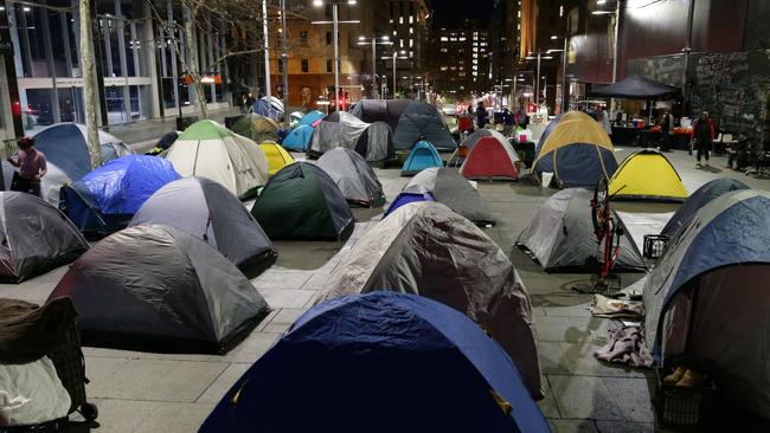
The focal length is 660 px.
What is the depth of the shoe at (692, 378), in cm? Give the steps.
Edge pixels: (675, 384), (705, 376)
Real span parallel to the image plane: about 28.9 cm
Apparent span = sqrt((705 - 675)^2 + (384 - 376)^2) = 31 px
Depth = focal length * real span / apparent span = 660 * 28.9 / 31 = 615.3 cm
